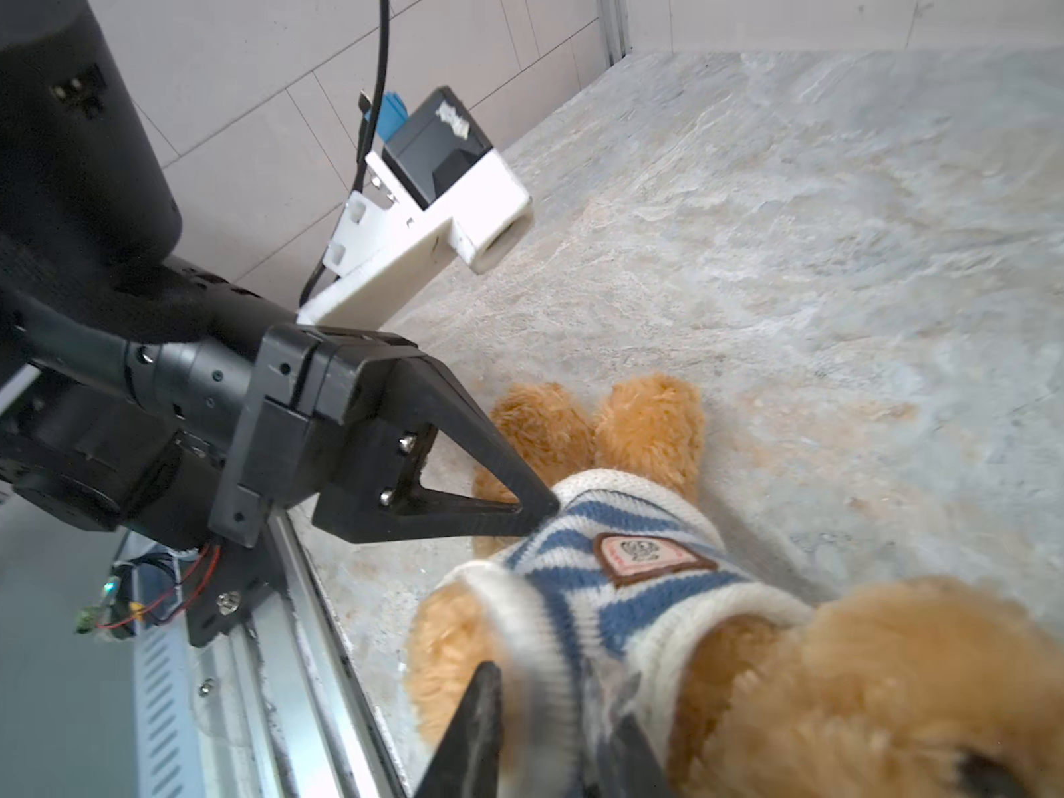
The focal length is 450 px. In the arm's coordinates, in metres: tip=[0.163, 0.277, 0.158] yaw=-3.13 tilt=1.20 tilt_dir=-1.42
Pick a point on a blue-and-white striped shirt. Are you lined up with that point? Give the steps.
Blue-and-white striped shirt: pixel (642, 594)
Spot straight below the gripper: (527, 686)
Offset right in the picture ≈ 0.025 m
Offset up in the picture ≈ 0.019 m
Picture right, in the arm's axes = (cos(yaw), sin(yaw)) = (cos(-3.13), sin(-3.13)) = (-1.000, -0.012)
Picture up, in the arm's axes = (-sin(yaw), cos(yaw)) = (0.012, -1.000)
Move = offset right × picture right + offset up × picture up = 0.025 × (-1.000, -0.012) + 0.019 × (0.012, -1.000) = (-0.025, -0.019) m
New position = tip + move = (0.163, 0.277) + (-0.025, -0.019) = (0.138, 0.258) m
Length of the move = √((-0.025)² + (-0.019)²) = 0.031 m
Lined up (within 0.02 m)? 0.031 ≥ 0.02, so no
